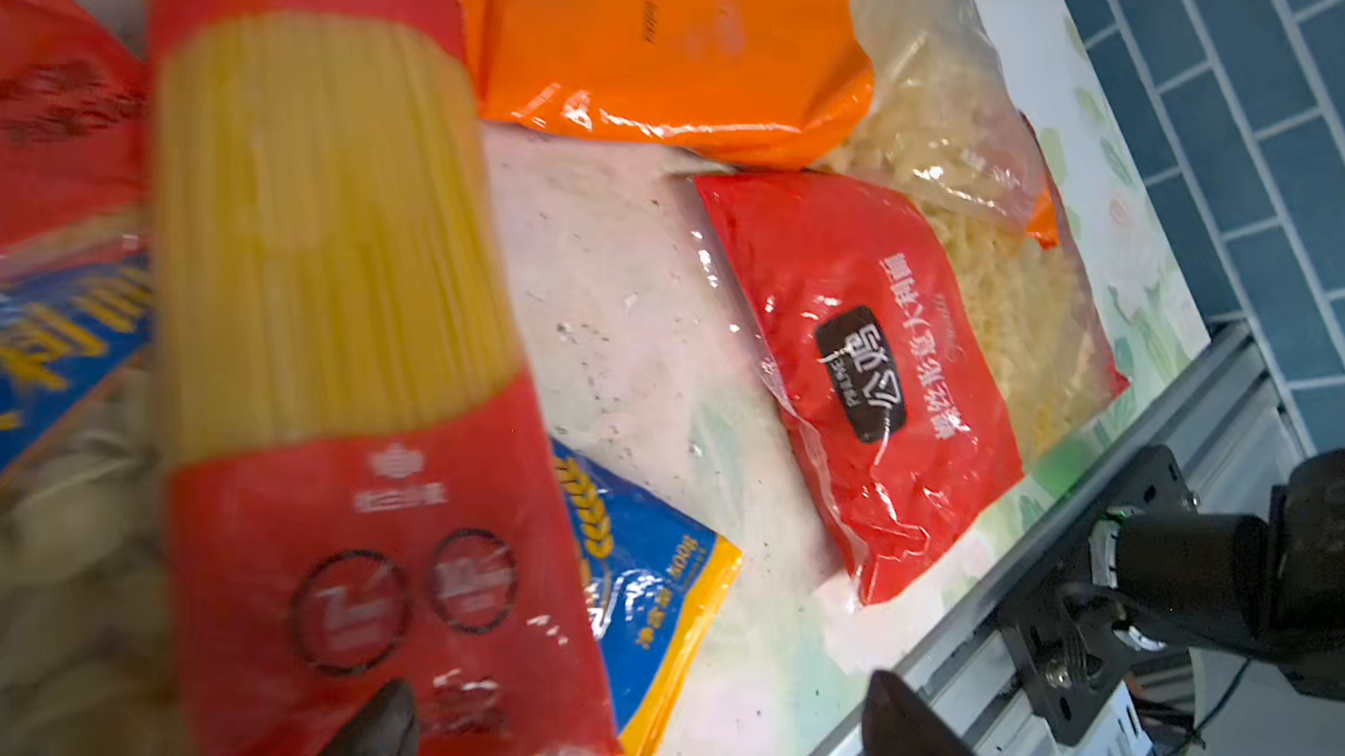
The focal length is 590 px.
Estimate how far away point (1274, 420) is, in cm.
48.4
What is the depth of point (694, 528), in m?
0.195
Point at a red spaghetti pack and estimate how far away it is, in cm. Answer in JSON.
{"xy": [895, 413], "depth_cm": 24.0}
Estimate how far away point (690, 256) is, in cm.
25.9
